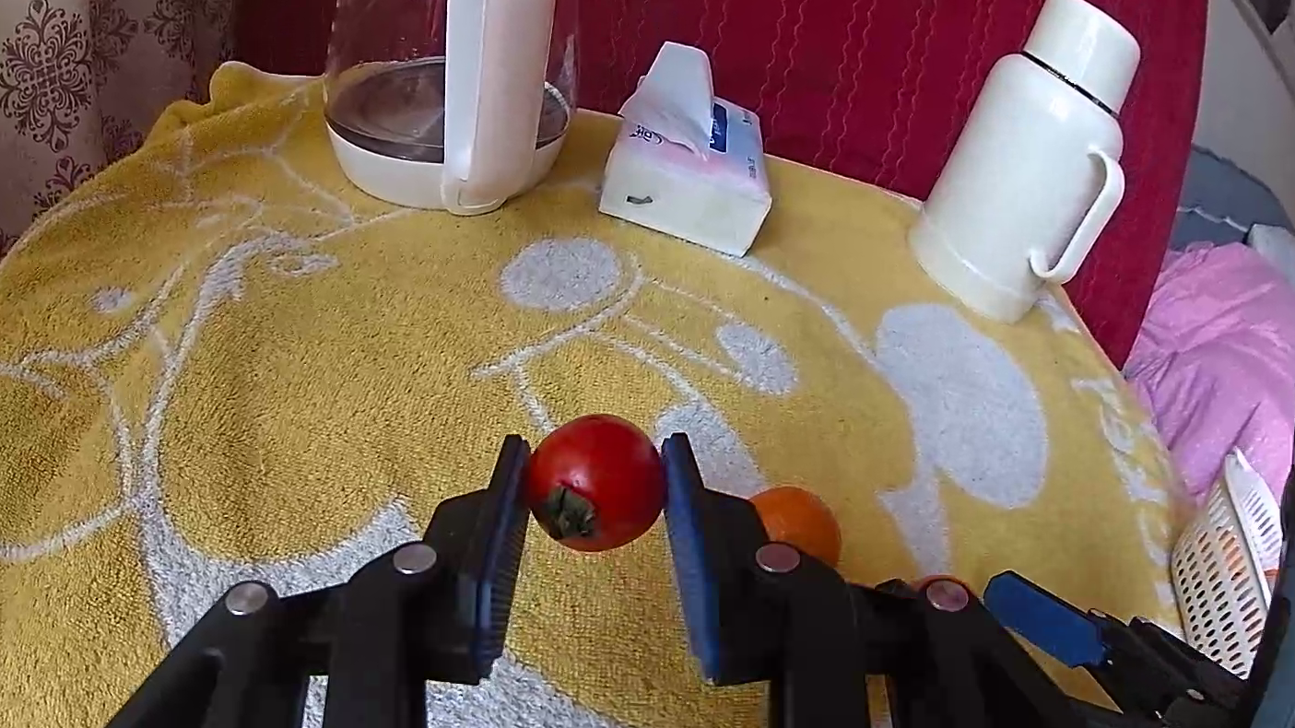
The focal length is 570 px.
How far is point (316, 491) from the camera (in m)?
0.162
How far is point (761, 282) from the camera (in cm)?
30.5
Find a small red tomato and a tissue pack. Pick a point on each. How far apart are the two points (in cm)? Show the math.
Small red tomato: pixel (593, 481), depth ~ 10.7 cm
Tissue pack: pixel (685, 170), depth ~ 29.9 cm
Gap across the image ~ 11.8 cm
Depth gap = 29.9 - 10.7 = 19.2 cm
Straight-line distance = sqrt(gap across the image**2 + depth gap**2) = sqrt(11.8**2 + 19.2**2) = 22.5 cm
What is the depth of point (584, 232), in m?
0.308
